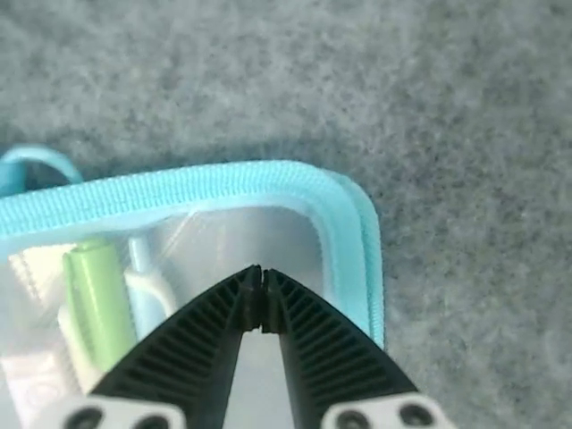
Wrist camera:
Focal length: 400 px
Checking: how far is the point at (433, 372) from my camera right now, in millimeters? The camera is 133 mm from the point at (433, 372).
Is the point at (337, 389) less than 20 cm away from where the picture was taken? Yes.
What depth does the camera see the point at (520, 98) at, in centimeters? About 10.7 cm from the camera.
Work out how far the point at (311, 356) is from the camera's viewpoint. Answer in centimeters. About 9.3 cm.
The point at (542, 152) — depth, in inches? 4.4 in or so.
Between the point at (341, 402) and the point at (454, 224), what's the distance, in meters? Looks like 0.063 m.
